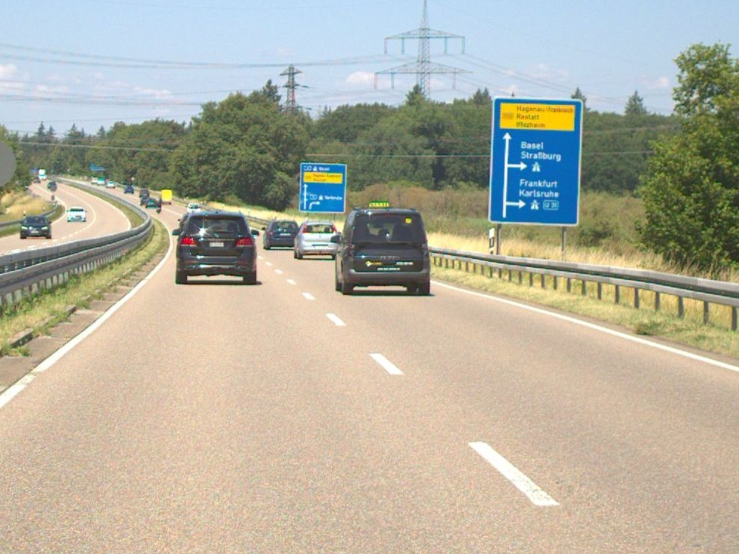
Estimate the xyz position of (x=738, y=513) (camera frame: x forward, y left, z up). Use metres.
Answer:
(13.80, -1.98, -1.26)

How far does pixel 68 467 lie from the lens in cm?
1603

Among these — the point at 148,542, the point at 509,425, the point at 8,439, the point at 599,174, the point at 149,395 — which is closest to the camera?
the point at 148,542

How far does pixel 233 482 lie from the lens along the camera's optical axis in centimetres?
1514

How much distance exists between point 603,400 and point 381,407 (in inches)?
92.9

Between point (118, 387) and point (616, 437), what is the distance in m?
6.39

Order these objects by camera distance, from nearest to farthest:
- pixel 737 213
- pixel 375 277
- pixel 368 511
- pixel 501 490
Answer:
1. pixel 368 511
2. pixel 501 490
3. pixel 375 277
4. pixel 737 213

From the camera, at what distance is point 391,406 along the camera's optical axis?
21378mm

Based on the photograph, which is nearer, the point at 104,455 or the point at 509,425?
the point at 104,455

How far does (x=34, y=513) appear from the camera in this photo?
44.0 feet

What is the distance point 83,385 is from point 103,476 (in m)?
8.20

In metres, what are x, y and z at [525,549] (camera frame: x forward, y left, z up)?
(12.13, -0.74, -1.28)

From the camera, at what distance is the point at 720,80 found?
5582 centimetres

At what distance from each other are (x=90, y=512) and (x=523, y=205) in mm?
58768

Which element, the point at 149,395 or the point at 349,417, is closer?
the point at 349,417

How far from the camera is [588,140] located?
71775 mm

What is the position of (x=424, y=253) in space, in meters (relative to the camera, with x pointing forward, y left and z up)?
(51.41, -1.11, 0.46)

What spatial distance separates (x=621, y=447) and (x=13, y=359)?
1067 centimetres

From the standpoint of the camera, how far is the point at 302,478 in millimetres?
15516

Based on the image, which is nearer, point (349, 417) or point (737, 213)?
point (349, 417)

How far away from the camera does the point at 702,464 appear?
54.2 ft

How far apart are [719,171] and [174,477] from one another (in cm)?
4040

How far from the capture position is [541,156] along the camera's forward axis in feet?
236
